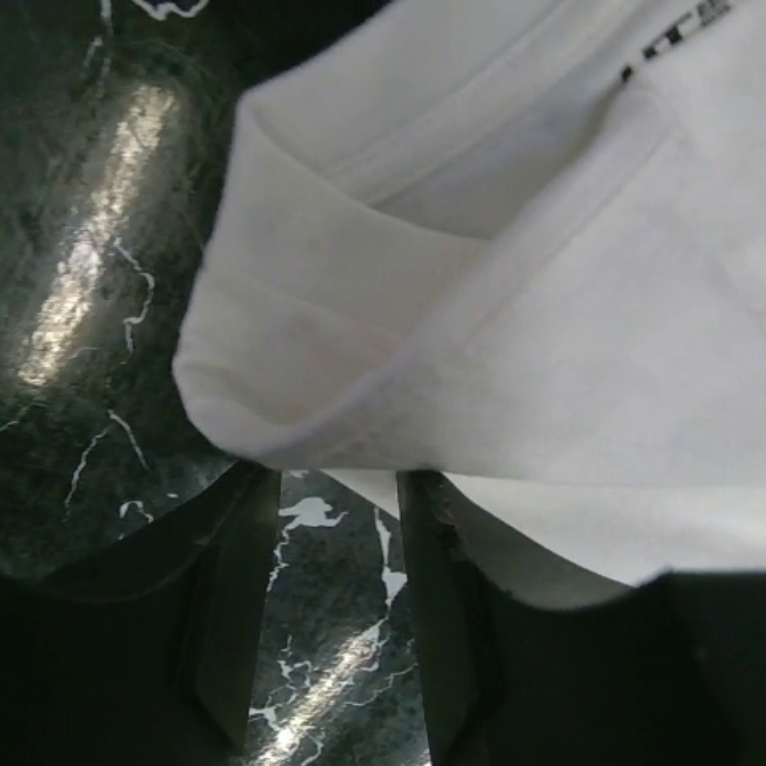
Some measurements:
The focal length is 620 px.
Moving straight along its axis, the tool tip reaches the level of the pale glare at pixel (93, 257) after 21 mm.
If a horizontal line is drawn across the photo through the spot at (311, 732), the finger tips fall above it.
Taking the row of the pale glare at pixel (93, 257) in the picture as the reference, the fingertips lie below it.
